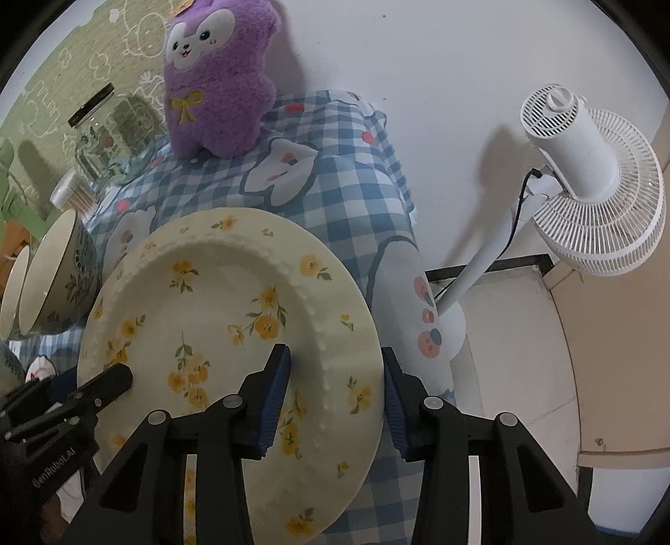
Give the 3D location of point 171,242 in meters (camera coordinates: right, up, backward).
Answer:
(-0.105, 0.030, -0.143)

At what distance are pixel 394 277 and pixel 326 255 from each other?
47 millimetres

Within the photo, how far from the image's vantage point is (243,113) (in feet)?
0.617

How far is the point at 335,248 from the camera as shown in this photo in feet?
0.532

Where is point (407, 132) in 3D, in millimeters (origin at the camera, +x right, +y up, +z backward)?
(120, 251, -349)

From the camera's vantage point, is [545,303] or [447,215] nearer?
[447,215]

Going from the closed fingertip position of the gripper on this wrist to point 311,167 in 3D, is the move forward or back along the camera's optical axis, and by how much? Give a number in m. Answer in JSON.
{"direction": "forward", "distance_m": 0.055}

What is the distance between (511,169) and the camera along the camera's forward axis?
416 millimetres

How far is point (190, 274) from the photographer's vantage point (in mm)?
148

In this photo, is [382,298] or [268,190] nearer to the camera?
[382,298]

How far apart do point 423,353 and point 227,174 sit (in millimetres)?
217

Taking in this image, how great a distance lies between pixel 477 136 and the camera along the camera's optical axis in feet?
1.149

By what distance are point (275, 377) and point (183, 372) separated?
8.4cm

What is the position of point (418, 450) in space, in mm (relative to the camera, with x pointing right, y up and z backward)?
(25, -48, -62)

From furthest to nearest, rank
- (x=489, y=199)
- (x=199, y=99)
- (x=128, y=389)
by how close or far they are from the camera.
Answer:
(x=489, y=199)
(x=199, y=99)
(x=128, y=389)

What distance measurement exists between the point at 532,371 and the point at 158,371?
1105mm

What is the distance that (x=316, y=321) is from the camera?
0.113 m

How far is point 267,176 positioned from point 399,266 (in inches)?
5.14

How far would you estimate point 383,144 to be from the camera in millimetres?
316

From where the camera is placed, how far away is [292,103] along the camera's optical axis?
25.4cm

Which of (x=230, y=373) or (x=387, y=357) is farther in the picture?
(x=230, y=373)

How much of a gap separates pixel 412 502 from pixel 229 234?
0.596ft

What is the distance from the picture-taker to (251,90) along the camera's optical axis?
0.568ft

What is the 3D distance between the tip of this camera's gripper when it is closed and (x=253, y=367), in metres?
0.045

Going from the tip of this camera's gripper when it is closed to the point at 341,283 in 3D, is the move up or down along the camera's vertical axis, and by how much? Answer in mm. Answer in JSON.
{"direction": "up", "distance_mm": 39}

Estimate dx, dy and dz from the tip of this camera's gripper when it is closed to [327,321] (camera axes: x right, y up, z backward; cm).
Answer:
(-0.4, 2.2, 1.7)

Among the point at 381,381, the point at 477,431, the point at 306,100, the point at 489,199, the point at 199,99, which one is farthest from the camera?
the point at 489,199
